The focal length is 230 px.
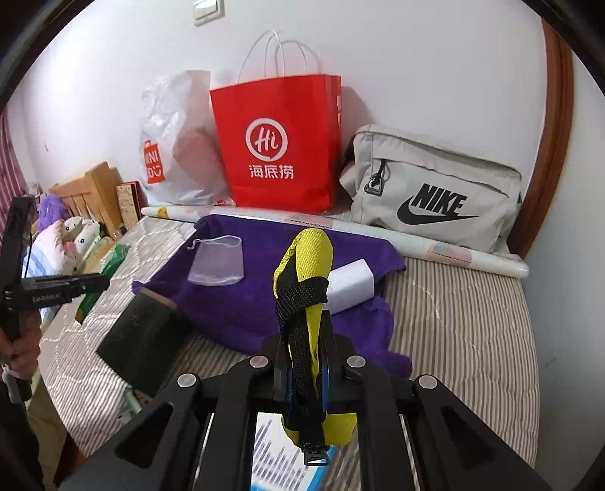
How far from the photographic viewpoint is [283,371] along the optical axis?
75mm

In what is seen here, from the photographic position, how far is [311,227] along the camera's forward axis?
381 millimetres

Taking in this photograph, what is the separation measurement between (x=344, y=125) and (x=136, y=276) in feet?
1.726

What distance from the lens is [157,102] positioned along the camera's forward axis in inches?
13.35

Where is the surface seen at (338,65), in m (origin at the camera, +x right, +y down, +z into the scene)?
(0.062, -0.386, 0.347)

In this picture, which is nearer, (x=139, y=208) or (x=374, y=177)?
(x=374, y=177)

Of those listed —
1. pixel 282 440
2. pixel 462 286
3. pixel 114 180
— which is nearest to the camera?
pixel 282 440

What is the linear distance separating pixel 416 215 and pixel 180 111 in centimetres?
49.6

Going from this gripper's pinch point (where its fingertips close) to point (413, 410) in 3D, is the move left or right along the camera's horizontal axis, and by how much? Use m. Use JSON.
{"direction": "right", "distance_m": 0.033}

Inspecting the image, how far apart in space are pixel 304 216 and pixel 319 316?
0.319 metres

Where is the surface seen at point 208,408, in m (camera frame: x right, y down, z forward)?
(-0.033, 0.051, 0.061)

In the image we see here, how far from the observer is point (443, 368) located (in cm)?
22.9

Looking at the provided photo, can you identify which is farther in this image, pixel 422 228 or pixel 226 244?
pixel 226 244

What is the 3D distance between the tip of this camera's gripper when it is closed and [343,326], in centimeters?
16.2

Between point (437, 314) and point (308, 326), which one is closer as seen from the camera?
point (308, 326)

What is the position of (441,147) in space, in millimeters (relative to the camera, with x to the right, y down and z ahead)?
(221, -182, 307)

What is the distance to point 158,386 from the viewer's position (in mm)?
215

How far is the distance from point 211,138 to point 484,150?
0.613 metres

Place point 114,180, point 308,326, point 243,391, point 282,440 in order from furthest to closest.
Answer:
point 114,180
point 282,440
point 308,326
point 243,391

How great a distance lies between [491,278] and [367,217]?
10.33 inches

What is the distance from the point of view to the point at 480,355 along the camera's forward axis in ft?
0.756

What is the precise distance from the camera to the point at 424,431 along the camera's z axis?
1.81 inches

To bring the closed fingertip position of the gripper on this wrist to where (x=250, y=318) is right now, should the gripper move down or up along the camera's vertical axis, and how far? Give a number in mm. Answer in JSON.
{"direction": "down", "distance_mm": 44}

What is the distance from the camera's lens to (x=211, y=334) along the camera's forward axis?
0.854 feet

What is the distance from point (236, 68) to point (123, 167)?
2.195 ft

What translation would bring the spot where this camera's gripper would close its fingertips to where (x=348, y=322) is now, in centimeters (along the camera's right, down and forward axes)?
(5.0, 4.5, 15.2)

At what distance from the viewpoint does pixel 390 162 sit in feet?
1.147
